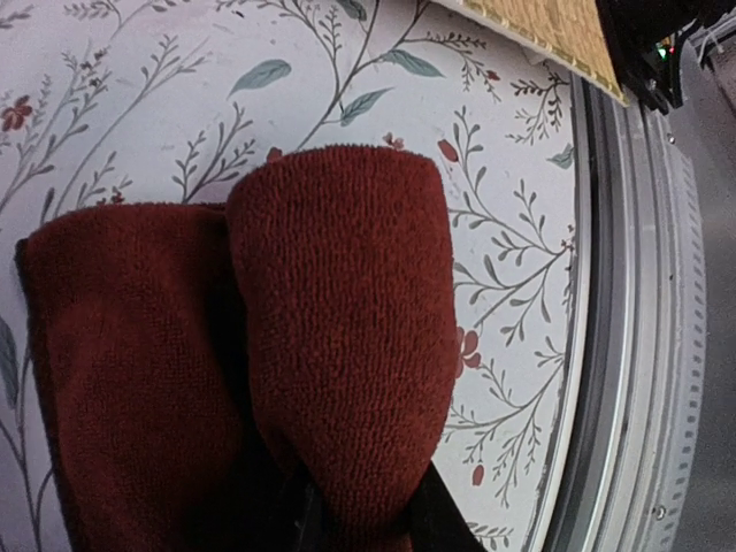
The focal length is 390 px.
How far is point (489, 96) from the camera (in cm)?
16.8
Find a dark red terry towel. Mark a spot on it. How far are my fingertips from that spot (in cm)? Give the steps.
Where the fingertips would meet: pixel (365, 468), depth ≈ 9.4 cm
Dark red terry towel: pixel (340, 247), depth ≈ 7.4 cm
Forward = object depth - fingertip depth = 7.4 - 9.4 = -2.0 cm
Right of the fingertips ≈ -0.5 cm
Down from the fingertips ≈ -5.6 cm
Total distance = √(forward² + right² + down²) = √((-2.0)² + (-0.5)² + (-5.6)²) = 6.0 cm
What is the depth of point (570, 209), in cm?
17.4
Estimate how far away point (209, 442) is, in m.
0.083
